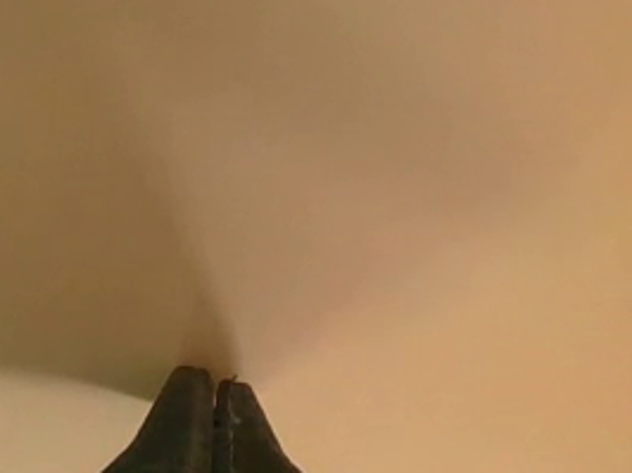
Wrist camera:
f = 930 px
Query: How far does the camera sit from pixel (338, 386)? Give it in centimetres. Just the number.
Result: 16.1
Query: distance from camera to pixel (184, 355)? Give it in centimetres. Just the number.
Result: 14.6
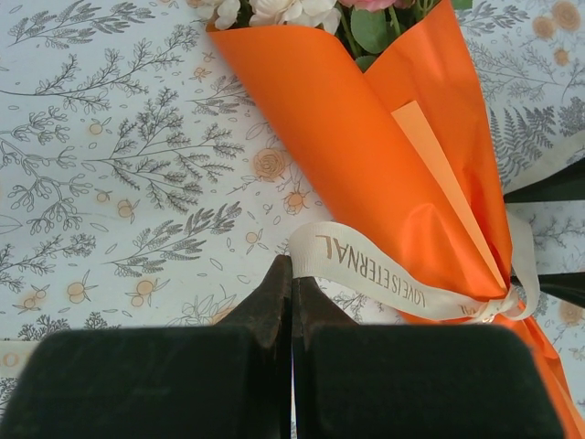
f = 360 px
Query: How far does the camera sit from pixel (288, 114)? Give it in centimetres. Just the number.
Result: 26.3
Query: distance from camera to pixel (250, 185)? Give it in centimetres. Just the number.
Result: 30.0
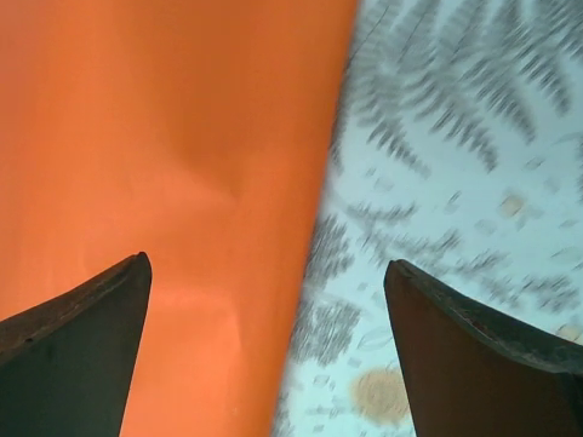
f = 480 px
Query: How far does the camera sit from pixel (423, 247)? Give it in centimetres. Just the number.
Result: 23.8
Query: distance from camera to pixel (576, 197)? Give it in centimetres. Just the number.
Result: 21.3
